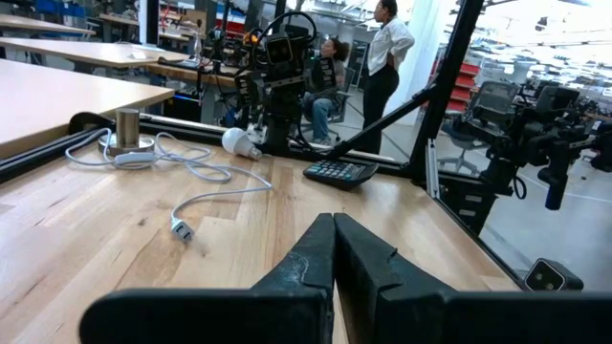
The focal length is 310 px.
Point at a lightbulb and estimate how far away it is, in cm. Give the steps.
Position in the image: (236, 142)
Edges: (226, 131), (253, 159)
Apparent size = sqrt((253 - 226)^2 + (159 - 131)^2) = 39 px
True size ≈ 8.9 cm
Depth = focal length * true size / apparent size = 310 * 8.9 / 39 = 70.7 cm
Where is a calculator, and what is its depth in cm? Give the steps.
Position in the image: (345, 176)
Edges: (303, 173), (370, 177)
Apparent size = sqrt((370 - 303)^2 + (177 - 173)^2) = 67 px
True size ≈ 14.1 cm
Depth = focal length * true size / apparent size = 310 * 14.1 / 67 = 65.2 cm
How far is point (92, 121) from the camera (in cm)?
66.2
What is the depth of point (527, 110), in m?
0.764
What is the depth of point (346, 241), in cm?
8.2
